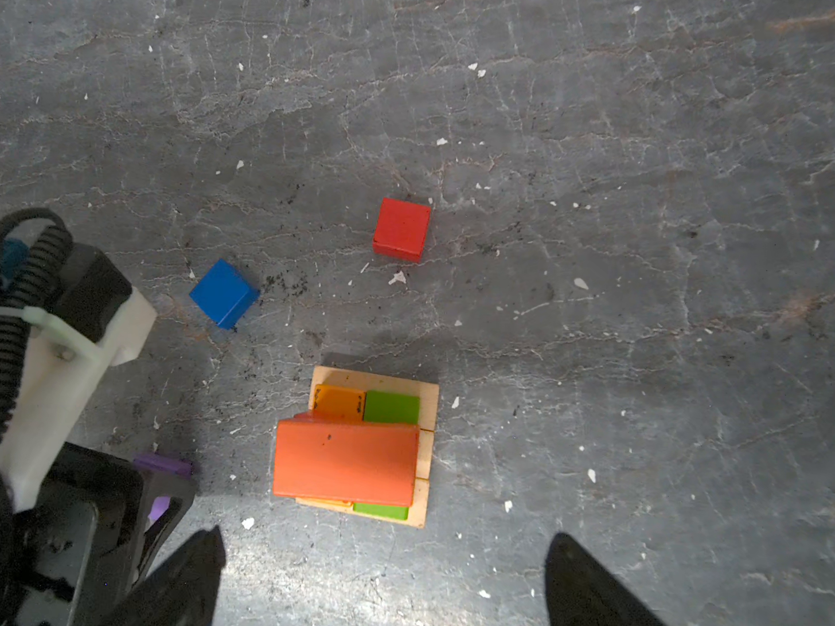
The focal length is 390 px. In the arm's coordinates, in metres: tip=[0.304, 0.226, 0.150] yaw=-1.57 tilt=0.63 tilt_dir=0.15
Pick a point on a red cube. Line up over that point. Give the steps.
Red cube: pixel (404, 218)
Spot straight below the gripper: (395, 487)
Gap right in the image ≈ 0.003 m
Gap up in the image ≈ 0.134 m
Image right, in the arm's axes = (cos(yaw), sin(yaw)) = (cos(-1.57), sin(-1.57)) = (0.001, -1.000)
Image up, in the arm's axes = (-sin(yaw), cos(yaw)) = (1.000, 0.001)
Move = gap right · image right + gap up · image up = 0.003 · (0.001, -1.000) + 0.134 · (1.000, 0.001) = (0.134, -0.003) m
New position = tip + move = (0.304, 0.226) + (0.134, -0.003) = (0.438, 0.223) m
Length of the move = √(0.134² + (-0.003)²) = 0.134 m
Lined up already (within 0.02 m)? 0.134 ≥ 0.02, so no
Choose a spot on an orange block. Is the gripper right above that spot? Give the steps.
Orange block: pixel (339, 461)
Spot straight below the gripper: (395, 487)
Gap right in the image ≈ -0.023 m
Gap up in the image ≈ 0.009 m
Image right, in the arm's axes = (cos(yaw), sin(yaw)) = (cos(-1.57), sin(-1.57)) = (0.001, -1.000)
Image up, in the arm's axes = (-sin(yaw), cos(yaw)) = (1.000, 0.001)
Move = gap right · image right + gap up · image up = -0.023 · (0.001, -1.000) + 0.009 · (1.000, 0.001) = (0.009, 0.023) m
New position = tip + move = (0.304, 0.226) + (0.009, 0.023) = (0.313, 0.249) m
Length of the move = √(0.009² + 0.023²) = 0.025 m
Lined up (within 0.02 m)? 0.025 ≥ 0.02, so no
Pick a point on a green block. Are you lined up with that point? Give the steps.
Green block: pixel (397, 409)
Spot straight below the gripper: (395, 487)
Gap right in the image ≈ -0.001 m
Gap up in the image ≈ 0.028 m
Image right, in the arm's axes = (cos(yaw), sin(yaw)) = (cos(-1.57), sin(-1.57)) = (0.001, -1.000)
Image up, in the arm's axes = (-sin(yaw), cos(yaw)) = (1.000, 0.001)
Move = gap right · image right + gap up · image up = -0.001 · (0.001, -1.000) + 0.028 · (1.000, 0.001) = (0.028, 0.001) m
New position = tip + move = (0.304, 0.226) + (0.028, 0.001) = (0.332, 0.227) m
Length of the move = √(0.028² + 0.001²) = 0.028 m
Lined up (within 0.02 m)? 0.028 ≥ 0.02, so no
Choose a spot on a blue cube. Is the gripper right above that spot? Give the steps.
Blue cube: pixel (225, 296)
Spot straight below the gripper: (395, 487)
Gap right in the image ≈ -0.108 m
Gap up in the image ≈ 0.091 m
Image right, in the arm's axes = (cos(yaw), sin(yaw)) = (cos(-1.57), sin(-1.57)) = (0.001, -1.000)
Image up, in the arm's axes = (-sin(yaw), cos(yaw)) = (1.000, 0.001)
Move = gap right · image right + gap up · image up = -0.108 · (0.001, -1.000) + 0.091 · (1.000, 0.001) = (0.091, 0.108) m
New position = tip + move = (0.304, 0.226) + (0.091, 0.108) = (0.395, 0.334) m
Length of the move = √(0.091² + 0.108²) = 0.141 m
Lined up (within 0.02 m)? 0.141 ≥ 0.02, so no
